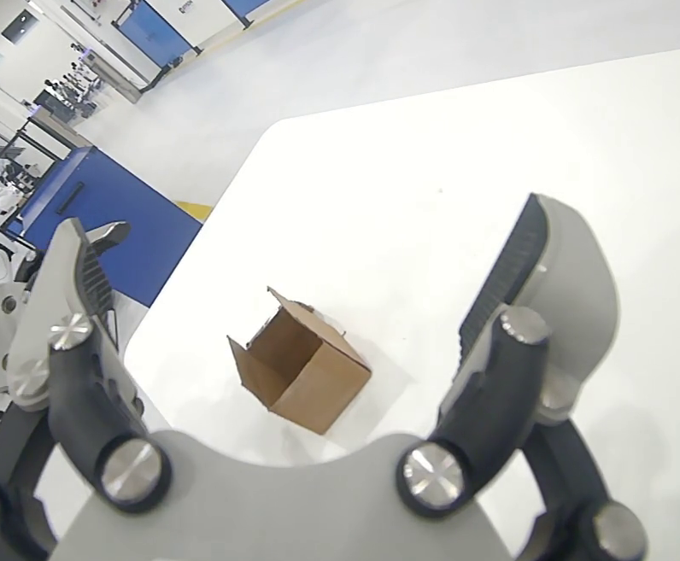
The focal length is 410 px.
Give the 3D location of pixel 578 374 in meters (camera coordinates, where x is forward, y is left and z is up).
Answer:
(0.085, -0.044, -0.016)

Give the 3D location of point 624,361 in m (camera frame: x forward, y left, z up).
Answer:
(0.336, -0.209, -0.056)

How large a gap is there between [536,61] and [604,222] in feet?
4.523

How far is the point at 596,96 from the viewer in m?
0.447

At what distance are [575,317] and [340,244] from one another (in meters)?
0.491

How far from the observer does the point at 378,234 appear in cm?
53.6

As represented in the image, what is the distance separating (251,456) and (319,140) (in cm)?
52.1

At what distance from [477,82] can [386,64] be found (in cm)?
63.1

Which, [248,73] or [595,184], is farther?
[248,73]

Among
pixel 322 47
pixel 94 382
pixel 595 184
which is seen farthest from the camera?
pixel 322 47

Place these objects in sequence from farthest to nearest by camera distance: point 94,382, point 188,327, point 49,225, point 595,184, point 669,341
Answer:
point 49,225 → point 188,327 → point 595,184 → point 669,341 → point 94,382

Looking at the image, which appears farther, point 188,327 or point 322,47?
point 322,47

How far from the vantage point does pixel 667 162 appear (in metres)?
0.378

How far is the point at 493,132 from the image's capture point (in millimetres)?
507

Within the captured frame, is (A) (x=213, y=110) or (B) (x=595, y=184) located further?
(A) (x=213, y=110)

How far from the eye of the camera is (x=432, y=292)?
45.4 centimetres

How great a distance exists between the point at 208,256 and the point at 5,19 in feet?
21.731

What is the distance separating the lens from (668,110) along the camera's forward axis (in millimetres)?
397

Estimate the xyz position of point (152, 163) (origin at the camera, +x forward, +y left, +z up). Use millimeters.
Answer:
(3602, 1707, 1094)

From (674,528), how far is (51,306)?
0.357 meters

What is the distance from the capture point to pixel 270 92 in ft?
9.058

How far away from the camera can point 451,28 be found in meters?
1.829

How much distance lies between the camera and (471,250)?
45.1cm
